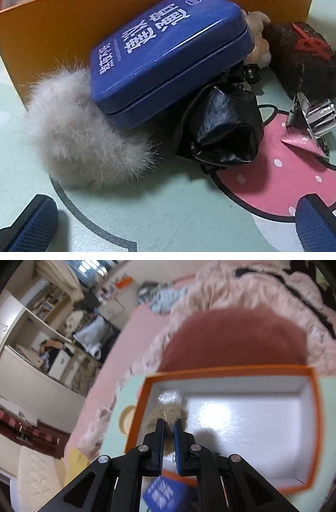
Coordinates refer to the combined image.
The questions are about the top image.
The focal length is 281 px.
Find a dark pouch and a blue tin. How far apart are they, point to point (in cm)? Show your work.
Dark pouch: pixel (307, 60), depth ~ 13.9 cm
Blue tin: pixel (172, 60), depth ~ 9.4 cm
Gap across the image ~ 7.3 cm
Depth gap = 13.9 - 9.4 = 4.5 cm
Total distance = sqrt(gap across the image**2 + depth gap**2) = sqrt(7.3**2 + 4.5**2) = 8.6 cm
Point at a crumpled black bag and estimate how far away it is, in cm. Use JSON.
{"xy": [223, 125], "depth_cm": 9.8}
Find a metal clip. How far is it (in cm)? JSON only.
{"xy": [317, 118], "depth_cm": 12.0}
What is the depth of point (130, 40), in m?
0.112
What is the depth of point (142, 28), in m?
0.115
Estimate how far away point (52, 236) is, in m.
0.096
